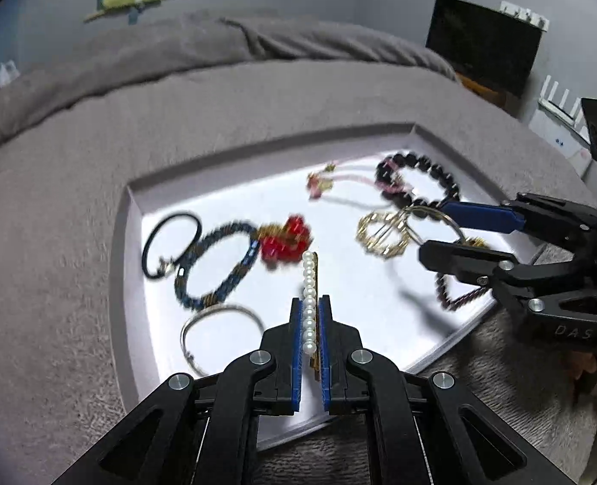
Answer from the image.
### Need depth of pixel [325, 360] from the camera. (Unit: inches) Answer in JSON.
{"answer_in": 3.0}

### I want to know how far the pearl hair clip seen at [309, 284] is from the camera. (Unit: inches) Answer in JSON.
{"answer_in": 5.2}

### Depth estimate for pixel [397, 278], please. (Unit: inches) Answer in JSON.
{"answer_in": 6.4}

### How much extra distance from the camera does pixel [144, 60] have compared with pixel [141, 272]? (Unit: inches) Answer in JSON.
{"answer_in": 10.2}

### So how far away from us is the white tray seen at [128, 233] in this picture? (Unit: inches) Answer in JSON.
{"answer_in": 6.2}

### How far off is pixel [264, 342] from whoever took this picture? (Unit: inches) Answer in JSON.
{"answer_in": 3.6}

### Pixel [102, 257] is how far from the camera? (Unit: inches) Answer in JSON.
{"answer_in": 6.3}

